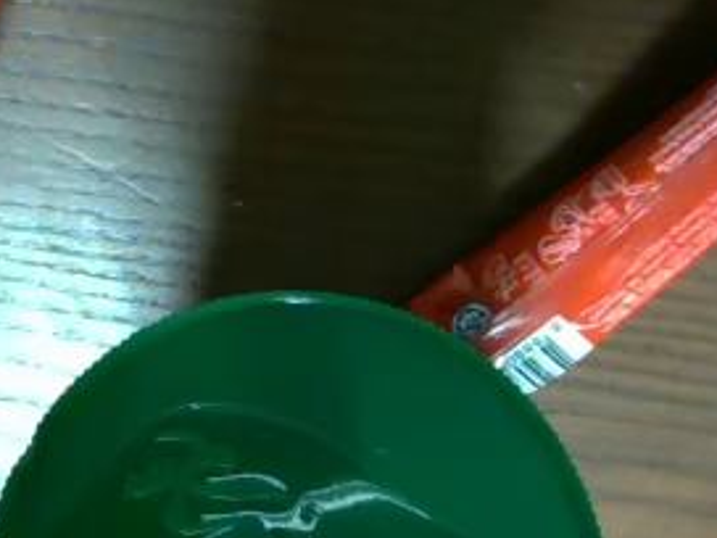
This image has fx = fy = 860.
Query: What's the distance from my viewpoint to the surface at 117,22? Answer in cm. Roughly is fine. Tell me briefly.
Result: 14 cm from the camera.
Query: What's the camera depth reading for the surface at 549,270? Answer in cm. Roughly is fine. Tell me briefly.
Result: Somewhere near 15 cm.
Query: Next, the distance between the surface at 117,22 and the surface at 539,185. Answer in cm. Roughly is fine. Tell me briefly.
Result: About 8 cm, straight-line.
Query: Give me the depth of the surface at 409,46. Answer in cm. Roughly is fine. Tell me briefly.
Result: Around 15 cm.
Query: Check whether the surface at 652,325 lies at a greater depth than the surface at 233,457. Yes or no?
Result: yes
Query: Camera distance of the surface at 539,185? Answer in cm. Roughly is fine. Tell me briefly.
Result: Roughly 16 cm from the viewpoint.
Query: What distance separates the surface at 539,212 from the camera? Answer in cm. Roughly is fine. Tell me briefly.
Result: Estimated at 15 cm.
